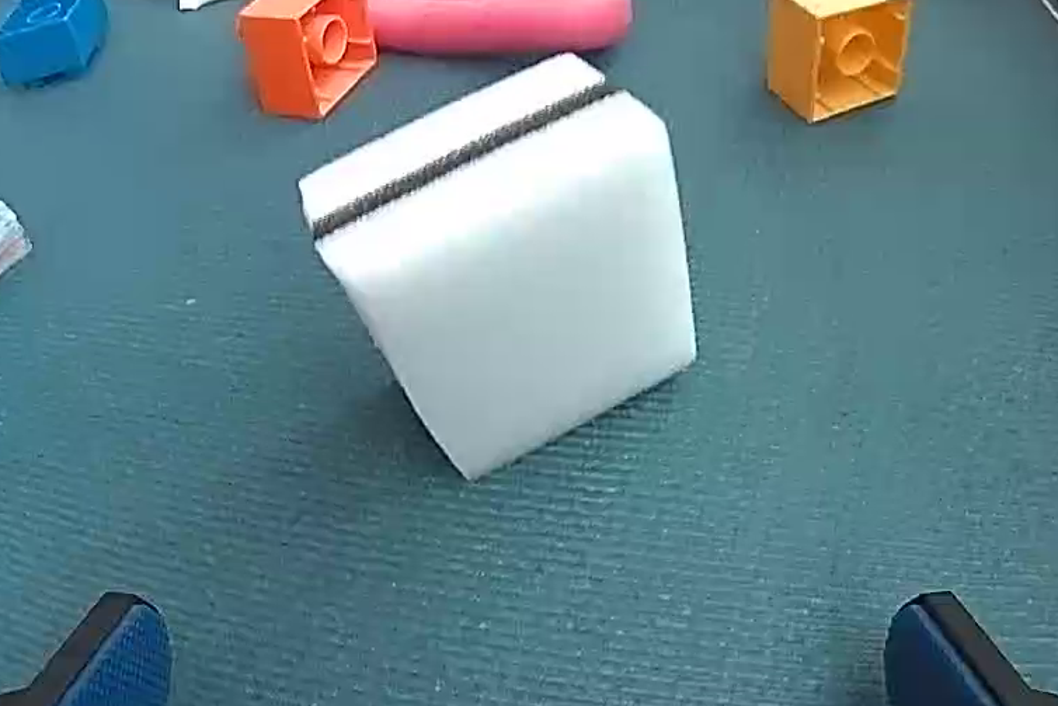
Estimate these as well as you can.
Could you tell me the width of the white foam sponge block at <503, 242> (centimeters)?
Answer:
4.7 centimeters.
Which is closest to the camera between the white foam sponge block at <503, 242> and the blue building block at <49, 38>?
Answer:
The white foam sponge block.
